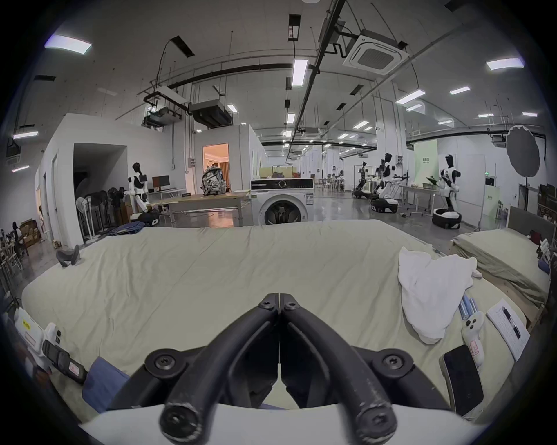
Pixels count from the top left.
The depth of pixel (x=372, y=95) is 15.5 ft.
Pixel (x=177, y=349) sits 0.7 ft from the camera.
Pixel (x=367, y=176) sits 19.4 ft from the camera.
